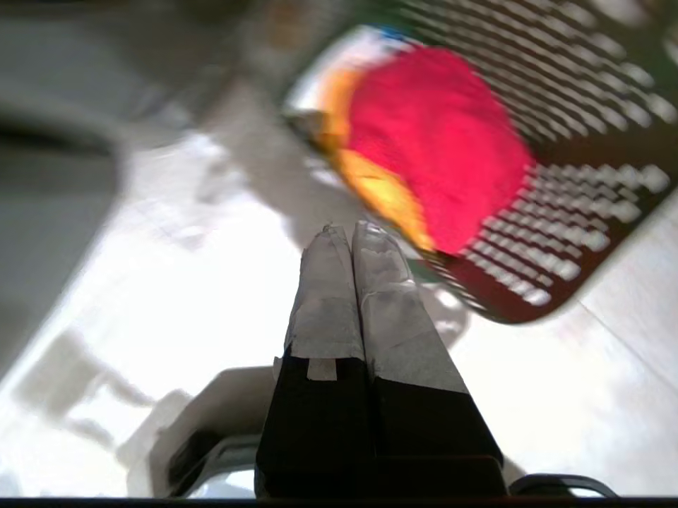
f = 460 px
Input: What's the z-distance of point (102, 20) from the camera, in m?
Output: Roughly 0.273 m.
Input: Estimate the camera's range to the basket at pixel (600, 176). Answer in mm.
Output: That's 518 mm.
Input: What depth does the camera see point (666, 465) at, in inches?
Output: It's roughly 31.8 in from the lens.
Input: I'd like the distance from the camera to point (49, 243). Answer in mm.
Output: About 476 mm.
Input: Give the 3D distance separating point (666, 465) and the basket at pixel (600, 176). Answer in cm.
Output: Around 59.9 cm, point to point.
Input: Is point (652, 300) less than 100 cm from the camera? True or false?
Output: true
